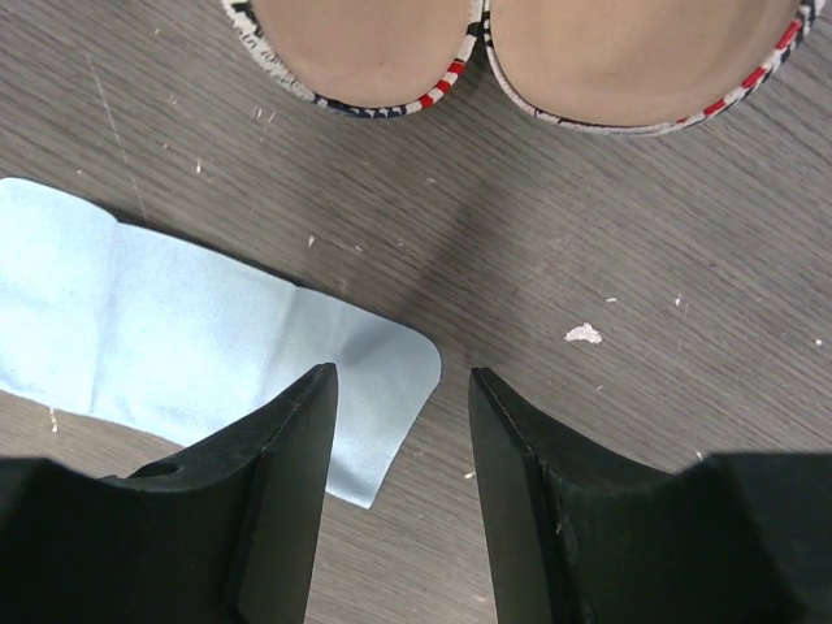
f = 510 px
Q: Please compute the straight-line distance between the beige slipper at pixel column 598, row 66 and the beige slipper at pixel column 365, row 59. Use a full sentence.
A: distance from the beige slipper at pixel column 598, row 66 to the beige slipper at pixel column 365, row 59 is roughly 47 millimetres
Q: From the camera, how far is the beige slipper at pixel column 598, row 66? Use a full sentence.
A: The camera sees the beige slipper at pixel column 598, row 66 at a depth of 102 millimetres.
